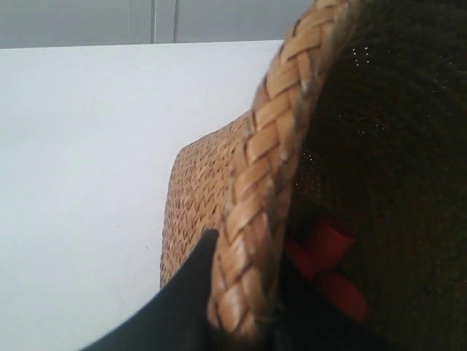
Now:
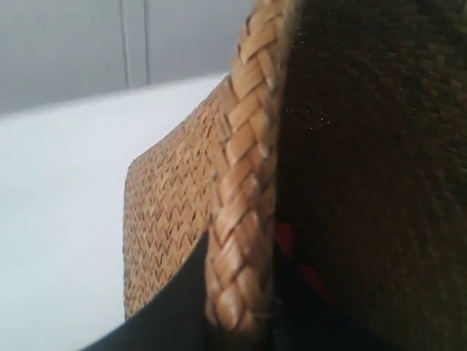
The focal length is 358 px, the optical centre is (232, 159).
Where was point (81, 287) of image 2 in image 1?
[81, 250]
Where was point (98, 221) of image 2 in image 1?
[110, 177]
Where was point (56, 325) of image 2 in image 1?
[46, 289]
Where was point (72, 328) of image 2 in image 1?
[64, 297]
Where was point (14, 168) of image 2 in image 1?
[24, 103]
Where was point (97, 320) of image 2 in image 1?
[94, 292]
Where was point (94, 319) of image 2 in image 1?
[91, 289]
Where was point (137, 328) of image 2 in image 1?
on the gripper
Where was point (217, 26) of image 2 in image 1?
out of view
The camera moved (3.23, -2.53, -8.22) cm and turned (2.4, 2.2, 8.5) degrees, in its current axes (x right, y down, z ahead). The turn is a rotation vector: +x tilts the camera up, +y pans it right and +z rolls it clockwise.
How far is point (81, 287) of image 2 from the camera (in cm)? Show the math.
In image 1: (81, 250)
Lens distortion: small
Corrected for the turn = (81, 250) rotated by (-2.4, -2.2, -8.5) degrees = (79, 291)
Parallax in y = 291 - 287 = 4 px, too small to triangulate
Depth by eye ≈ 44.5 cm
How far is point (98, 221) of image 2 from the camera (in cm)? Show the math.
In image 1: (110, 177)
Lens distortion: small
Corrected for the turn = (110, 177) rotated by (-2.4, -2.2, -8.5) degrees = (99, 212)
Parallax in y = 212 - 221 = -9 px, too small to triangulate
Depth by eye ≈ 51.0 cm
